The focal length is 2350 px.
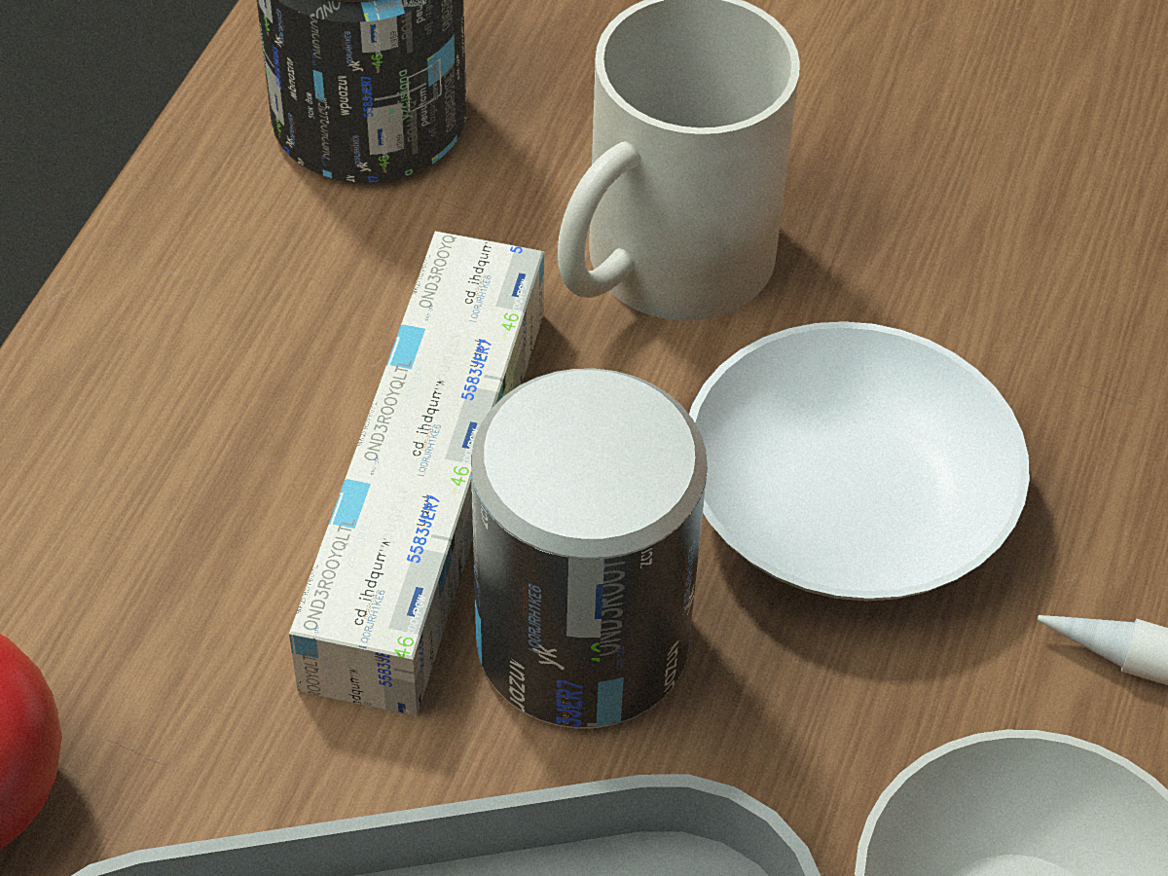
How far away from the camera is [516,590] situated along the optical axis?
0.742 metres

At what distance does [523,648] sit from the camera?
0.766m

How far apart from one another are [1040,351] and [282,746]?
0.329 meters

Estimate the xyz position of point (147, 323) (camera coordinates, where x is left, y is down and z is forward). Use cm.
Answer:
(16.8, -4.4, 90.5)

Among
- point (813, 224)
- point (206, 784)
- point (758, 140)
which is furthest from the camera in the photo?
point (813, 224)

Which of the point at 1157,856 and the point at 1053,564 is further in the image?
the point at 1053,564

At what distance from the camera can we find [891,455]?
2.850ft

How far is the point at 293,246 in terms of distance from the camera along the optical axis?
0.931 metres

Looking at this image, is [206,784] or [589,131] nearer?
[206,784]

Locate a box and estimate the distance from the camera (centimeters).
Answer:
(417,478), 81.6 centimeters

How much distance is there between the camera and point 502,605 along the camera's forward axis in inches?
29.79

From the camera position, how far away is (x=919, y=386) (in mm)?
875

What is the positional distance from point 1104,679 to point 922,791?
9.9 cm

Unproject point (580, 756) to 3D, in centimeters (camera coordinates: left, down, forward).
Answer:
(0.1, 10.7, 79.3)

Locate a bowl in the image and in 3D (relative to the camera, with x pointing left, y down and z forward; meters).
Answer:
(858, 460), at (-0.101, 0.008, 0.867)

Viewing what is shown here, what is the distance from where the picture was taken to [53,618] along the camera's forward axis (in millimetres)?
823

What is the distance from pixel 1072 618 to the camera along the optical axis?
0.816 metres

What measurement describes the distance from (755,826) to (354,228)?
0.315 metres

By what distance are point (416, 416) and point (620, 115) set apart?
13.0 cm
